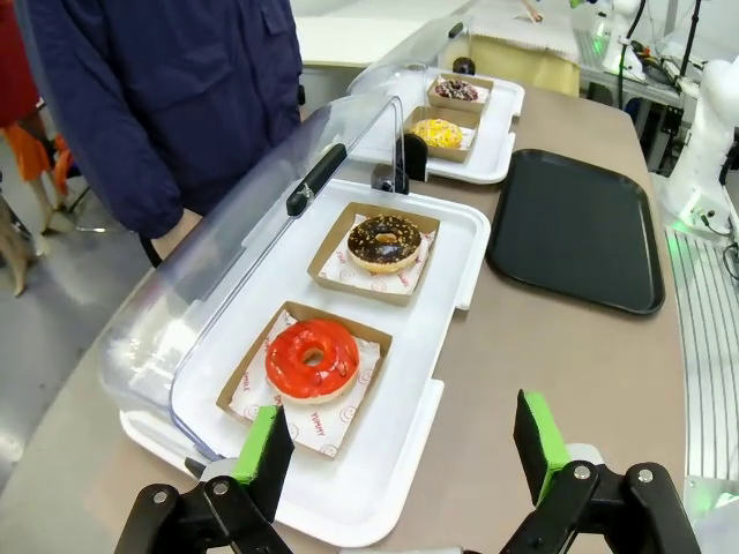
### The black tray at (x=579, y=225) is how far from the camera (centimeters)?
Roughly 59.0 centimeters.

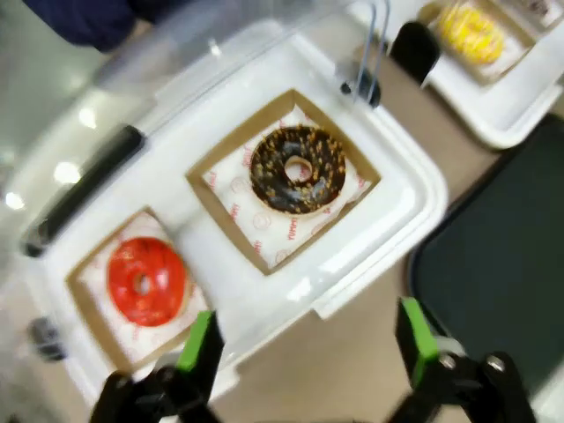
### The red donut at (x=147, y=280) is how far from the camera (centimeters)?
Roughly 30.1 centimeters.

